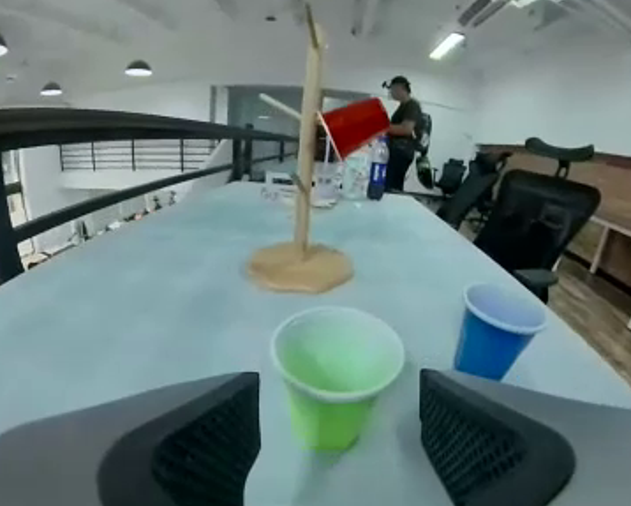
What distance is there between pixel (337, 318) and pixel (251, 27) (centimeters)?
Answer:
677.5 centimeters
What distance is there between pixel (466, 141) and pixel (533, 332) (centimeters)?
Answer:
654.7 centimeters
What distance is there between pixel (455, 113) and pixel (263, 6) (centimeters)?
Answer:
462.7 centimeters
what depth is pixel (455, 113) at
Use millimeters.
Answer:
5007 millimeters
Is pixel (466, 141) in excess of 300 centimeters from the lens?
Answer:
yes
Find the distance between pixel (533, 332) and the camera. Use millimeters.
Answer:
156 millimeters
